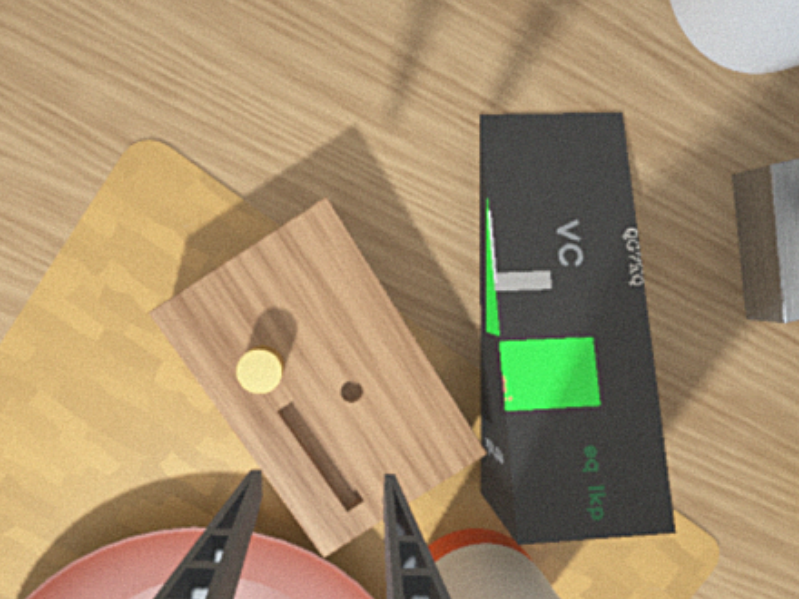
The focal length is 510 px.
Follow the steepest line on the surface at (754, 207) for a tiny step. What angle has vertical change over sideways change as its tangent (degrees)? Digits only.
90

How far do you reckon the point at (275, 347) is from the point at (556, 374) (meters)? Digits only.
0.114

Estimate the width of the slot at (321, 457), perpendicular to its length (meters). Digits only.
0.009

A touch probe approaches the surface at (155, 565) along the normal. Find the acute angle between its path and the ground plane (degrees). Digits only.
70

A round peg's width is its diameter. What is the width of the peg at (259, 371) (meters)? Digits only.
0.017

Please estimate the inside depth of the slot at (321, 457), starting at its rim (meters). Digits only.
0.007

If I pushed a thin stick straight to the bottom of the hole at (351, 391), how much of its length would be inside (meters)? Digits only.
0.006

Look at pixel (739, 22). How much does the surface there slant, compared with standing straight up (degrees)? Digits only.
5

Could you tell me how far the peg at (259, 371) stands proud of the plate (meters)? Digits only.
0.013

